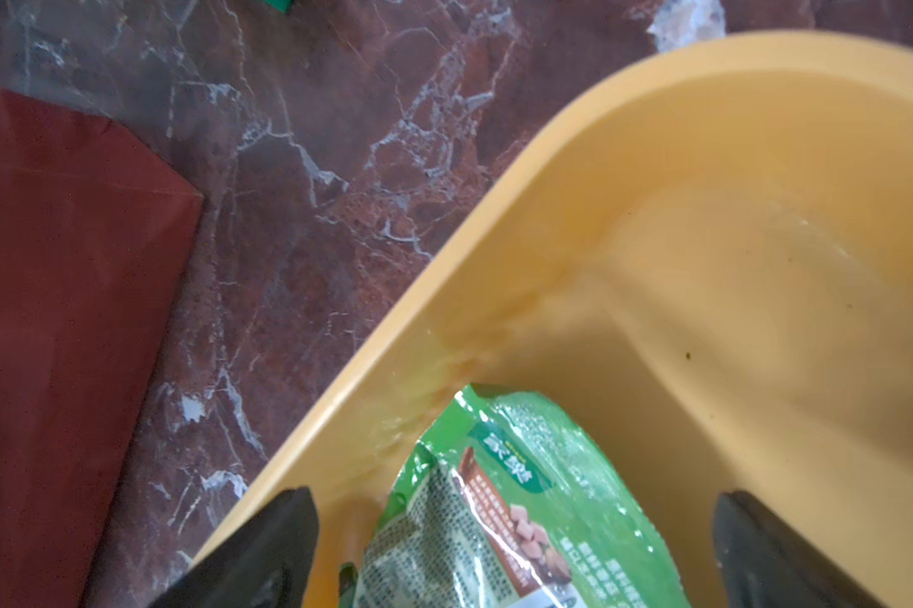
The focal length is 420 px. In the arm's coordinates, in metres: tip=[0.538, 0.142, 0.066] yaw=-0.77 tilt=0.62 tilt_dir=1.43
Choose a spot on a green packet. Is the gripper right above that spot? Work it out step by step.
Green packet: pixel (518, 546)
Spot straight below the gripper: (547, 463)
Error right in the image ≈ -0.006 m
Error up in the image ≈ -0.020 m
Image right, in the arm's axes = (cos(yaw), sin(yaw)) = (cos(-0.77), sin(-0.77)) = (0.718, -0.696)
Image up, in the arm's axes = (-sin(yaw), cos(yaw)) = (0.696, 0.718)
Move = error right × image right + error up × image up = -0.006 × (0.718, -0.696) + (-0.020) × (0.696, 0.718) = (-0.018, -0.010) m
Goal = tip + move = (0.538, 0.142) + (-0.018, -0.010) = (0.520, 0.132) m
Distance to move = √((-0.018)² + (-0.010)²) = 0.021 m
Lined up (within 0.02 m)? 0.021 ≥ 0.02, so no
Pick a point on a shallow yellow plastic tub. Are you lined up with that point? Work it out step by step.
Shallow yellow plastic tub: pixel (795, 258)
Spot straight below the gripper: (547, 463)
Error right in the image ≈ 0.063 m
Error up in the image ≈ 0.053 m
Image right, in the arm's axes = (cos(yaw), sin(yaw)) = (cos(-0.77), sin(-0.77)) = (0.718, -0.696)
Image up, in the arm's axes = (-sin(yaw), cos(yaw)) = (0.696, 0.718)
Move = error right × image right + error up × image up = 0.063 × (0.718, -0.696) + 0.053 × (0.696, 0.718) = (0.082, -0.006) m
Goal = tip + move = (0.538, 0.142) + (0.082, -0.006) = (0.620, 0.136) m
Distance to move = √(0.082² + (-0.006)²) = 0.082 m
Lined up (within 0.02 m)? 0.082 ≥ 0.02, so no
